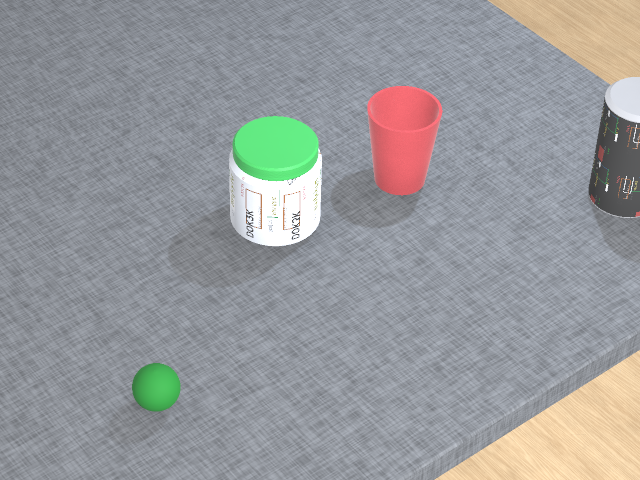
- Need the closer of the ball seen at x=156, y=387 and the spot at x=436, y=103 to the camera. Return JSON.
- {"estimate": "ball seen at x=156, y=387"}
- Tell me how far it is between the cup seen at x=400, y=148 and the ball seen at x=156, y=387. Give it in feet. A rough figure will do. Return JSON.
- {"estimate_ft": 1}
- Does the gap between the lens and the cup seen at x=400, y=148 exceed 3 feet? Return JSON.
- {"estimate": true}
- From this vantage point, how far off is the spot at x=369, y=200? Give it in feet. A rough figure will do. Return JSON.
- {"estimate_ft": 5}
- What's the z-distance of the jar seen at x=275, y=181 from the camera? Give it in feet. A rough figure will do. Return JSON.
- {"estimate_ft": 5}
